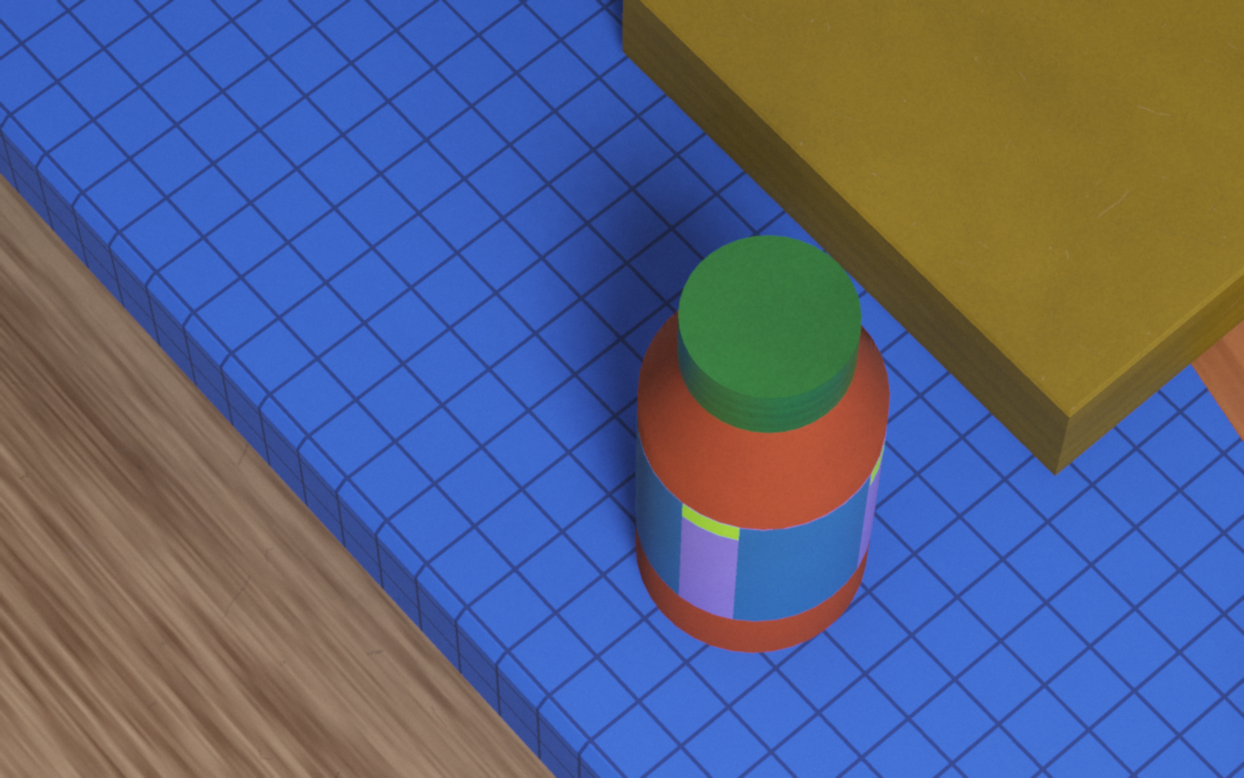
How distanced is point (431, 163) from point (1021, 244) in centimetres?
11.8

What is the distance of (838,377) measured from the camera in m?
0.627

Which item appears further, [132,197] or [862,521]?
[132,197]

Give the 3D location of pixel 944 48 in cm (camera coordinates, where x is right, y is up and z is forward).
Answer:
(6.1, 6.4, 72.9)

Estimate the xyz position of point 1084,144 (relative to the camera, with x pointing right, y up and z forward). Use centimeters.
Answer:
(8.6, 4.6, 71.9)

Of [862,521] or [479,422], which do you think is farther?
[479,422]

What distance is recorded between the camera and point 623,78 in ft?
2.483

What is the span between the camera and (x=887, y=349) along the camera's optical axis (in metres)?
0.730

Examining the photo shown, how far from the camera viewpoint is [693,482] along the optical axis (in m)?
0.647

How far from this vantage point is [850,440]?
64.4 cm

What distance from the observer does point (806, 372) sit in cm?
62.5

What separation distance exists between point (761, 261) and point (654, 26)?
0.114m

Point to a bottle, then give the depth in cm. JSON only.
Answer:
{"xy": [759, 447], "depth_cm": 63.8}

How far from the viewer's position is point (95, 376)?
1.621 metres

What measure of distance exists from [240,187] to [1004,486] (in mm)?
158

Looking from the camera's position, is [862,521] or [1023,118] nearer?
[862,521]

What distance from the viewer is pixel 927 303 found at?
0.715 metres

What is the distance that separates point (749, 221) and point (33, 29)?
14.7 centimetres
